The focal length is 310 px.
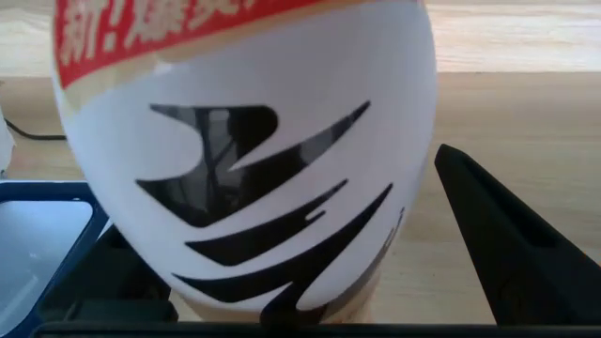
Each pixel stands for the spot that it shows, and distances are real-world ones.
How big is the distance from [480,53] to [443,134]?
0.540 ft

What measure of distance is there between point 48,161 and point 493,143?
396 millimetres

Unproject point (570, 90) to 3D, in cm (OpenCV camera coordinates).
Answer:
(28.9, -8.2, 31.9)

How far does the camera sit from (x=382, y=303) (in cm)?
16.1

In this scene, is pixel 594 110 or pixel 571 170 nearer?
pixel 571 170

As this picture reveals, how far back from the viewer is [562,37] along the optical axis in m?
0.34

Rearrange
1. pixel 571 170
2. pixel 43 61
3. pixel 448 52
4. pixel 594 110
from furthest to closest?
pixel 43 61
pixel 448 52
pixel 594 110
pixel 571 170

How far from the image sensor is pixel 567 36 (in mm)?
338

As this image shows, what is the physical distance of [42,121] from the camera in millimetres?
344

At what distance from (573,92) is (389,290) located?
12.54 inches

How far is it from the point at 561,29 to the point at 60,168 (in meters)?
0.53

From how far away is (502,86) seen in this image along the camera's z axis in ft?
1.09

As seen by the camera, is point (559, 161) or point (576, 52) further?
point (576, 52)

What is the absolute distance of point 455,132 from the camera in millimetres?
273

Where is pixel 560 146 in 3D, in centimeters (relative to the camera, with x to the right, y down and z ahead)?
(21.8, -1.8, 25.0)

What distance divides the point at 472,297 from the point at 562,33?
348 mm

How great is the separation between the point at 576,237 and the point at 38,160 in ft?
1.41

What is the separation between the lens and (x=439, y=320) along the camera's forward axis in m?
0.15

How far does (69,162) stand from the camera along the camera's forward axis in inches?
10.80

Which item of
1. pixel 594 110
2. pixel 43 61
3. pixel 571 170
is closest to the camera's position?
pixel 571 170

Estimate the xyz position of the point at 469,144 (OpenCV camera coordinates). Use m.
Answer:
(0.146, -0.021, 0.259)

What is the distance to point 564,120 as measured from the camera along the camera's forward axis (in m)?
0.28

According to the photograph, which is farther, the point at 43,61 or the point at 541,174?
the point at 43,61
